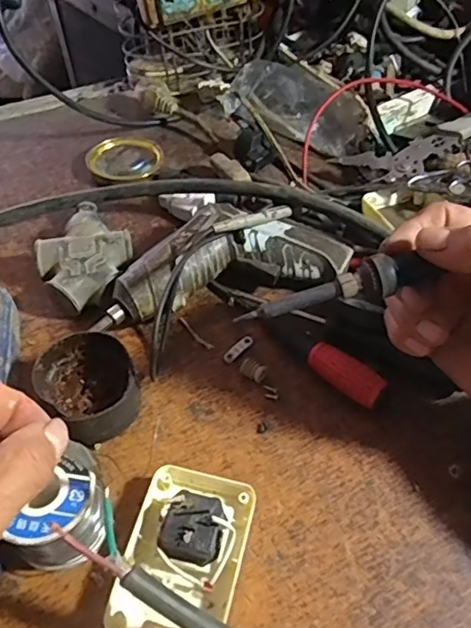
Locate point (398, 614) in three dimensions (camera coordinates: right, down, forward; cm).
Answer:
(8.6, 15.8, 28.7)

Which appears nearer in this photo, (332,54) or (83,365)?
(83,365)

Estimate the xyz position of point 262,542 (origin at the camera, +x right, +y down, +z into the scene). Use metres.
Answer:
(0.015, 0.128, 0.309)

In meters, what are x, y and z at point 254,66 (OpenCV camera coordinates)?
(0.019, -0.244, 0.544)

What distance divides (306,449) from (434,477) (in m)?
0.079

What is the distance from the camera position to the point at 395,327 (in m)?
0.314

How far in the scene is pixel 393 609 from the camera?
0.288m

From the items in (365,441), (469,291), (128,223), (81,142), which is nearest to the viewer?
(469,291)

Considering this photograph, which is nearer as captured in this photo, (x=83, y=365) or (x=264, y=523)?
(x=264, y=523)

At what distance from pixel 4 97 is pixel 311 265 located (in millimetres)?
1683

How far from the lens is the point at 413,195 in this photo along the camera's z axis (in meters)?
0.463

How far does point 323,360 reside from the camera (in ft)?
1.191

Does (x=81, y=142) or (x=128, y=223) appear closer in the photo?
(x=128, y=223)

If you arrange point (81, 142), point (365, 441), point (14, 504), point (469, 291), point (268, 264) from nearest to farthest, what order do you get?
point (14, 504)
point (469, 291)
point (365, 441)
point (268, 264)
point (81, 142)

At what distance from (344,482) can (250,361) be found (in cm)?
9.8

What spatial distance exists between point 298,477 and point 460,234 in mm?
169

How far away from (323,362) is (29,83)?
5.393ft

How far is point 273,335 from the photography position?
1.301ft

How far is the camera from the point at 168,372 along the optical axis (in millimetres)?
380

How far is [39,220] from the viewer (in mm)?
471

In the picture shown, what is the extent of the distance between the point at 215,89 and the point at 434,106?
214 mm

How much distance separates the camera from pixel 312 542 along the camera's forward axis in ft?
1.013

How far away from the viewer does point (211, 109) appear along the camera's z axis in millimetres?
569
